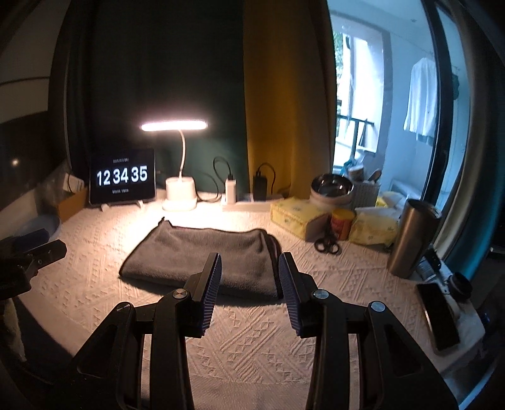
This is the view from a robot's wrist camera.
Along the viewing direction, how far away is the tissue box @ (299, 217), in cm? 43.7 cm.
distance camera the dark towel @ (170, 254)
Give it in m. 0.361 m.
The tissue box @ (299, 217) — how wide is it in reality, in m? 0.141 m.
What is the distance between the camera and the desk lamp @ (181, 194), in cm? 56.7 cm.
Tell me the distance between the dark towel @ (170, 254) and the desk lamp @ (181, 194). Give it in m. 0.249 m.
